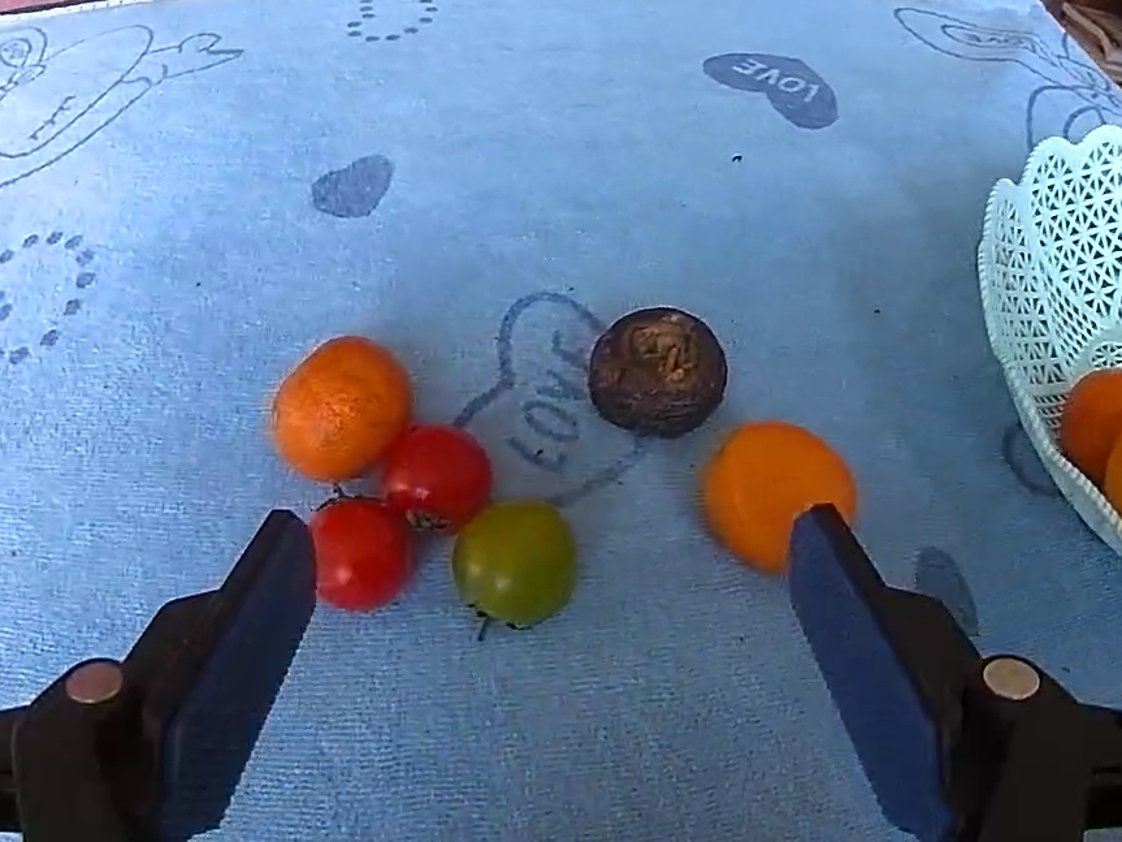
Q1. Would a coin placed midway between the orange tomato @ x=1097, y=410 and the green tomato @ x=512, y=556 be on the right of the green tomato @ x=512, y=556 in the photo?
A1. yes

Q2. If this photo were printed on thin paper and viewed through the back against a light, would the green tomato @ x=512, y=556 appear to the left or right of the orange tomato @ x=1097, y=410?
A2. right

